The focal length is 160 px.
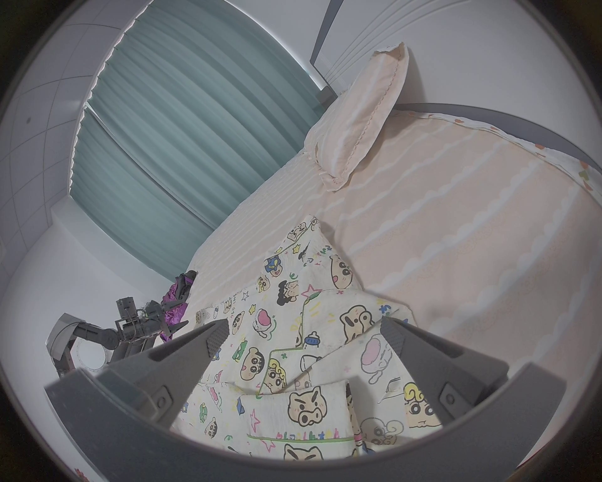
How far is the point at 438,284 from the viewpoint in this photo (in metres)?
0.14

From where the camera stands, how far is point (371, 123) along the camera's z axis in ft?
1.09

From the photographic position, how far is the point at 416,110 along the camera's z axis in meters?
0.35

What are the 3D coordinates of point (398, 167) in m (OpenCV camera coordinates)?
(0.198, -0.149, 0.283)

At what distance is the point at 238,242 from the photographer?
0.67 m

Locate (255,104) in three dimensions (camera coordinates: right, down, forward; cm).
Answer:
(-38.4, -115.0, 109.4)

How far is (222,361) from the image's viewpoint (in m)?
0.27

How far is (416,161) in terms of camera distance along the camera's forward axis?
0.832 feet

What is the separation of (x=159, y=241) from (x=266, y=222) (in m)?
2.11

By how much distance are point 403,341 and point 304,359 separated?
144 mm

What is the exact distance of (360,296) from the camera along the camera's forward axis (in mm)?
171

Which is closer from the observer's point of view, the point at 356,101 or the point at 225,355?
the point at 225,355

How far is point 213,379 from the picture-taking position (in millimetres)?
245

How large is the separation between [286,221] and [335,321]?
335mm

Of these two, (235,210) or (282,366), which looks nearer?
(282,366)

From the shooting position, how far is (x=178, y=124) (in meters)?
1.05

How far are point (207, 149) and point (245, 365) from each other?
5.470 feet

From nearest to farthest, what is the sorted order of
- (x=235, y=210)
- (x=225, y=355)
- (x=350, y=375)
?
(x=350, y=375) < (x=225, y=355) < (x=235, y=210)

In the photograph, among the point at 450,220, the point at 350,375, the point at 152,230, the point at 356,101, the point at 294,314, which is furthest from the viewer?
the point at 152,230

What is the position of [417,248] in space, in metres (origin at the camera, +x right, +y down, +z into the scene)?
(0.145, 0.009, 0.175)

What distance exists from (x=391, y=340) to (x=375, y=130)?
44.7 cm

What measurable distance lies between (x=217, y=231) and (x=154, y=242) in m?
1.30
